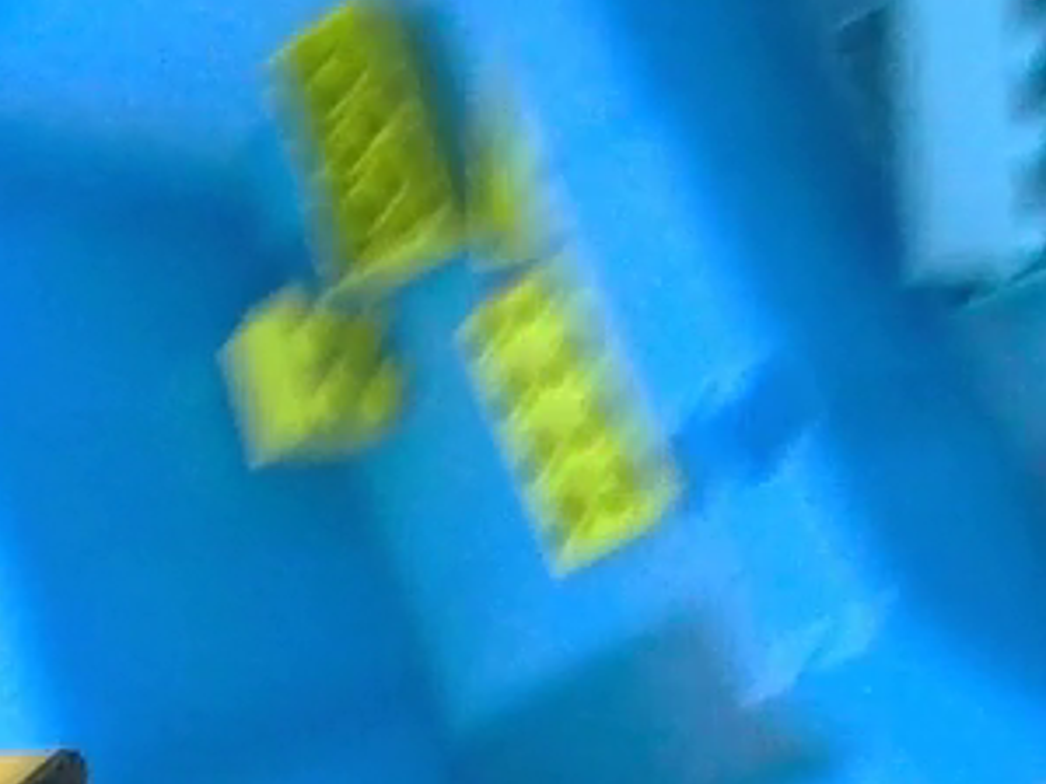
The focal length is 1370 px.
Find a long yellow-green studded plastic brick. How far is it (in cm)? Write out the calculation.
Position in the image: (596, 481)
Edges: (500, 292), (625, 542)
Span in pixels = √((625 − 500)² + (542 − 292)²) = 280 px
Actual span ≈ 6.4 cm
Depth = focal length × actual span ÷ span in pixels = 1370 × 6.4 ÷ 280 = 31.3 cm
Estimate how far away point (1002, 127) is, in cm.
23.1
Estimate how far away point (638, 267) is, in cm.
19.3
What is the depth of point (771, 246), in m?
0.211
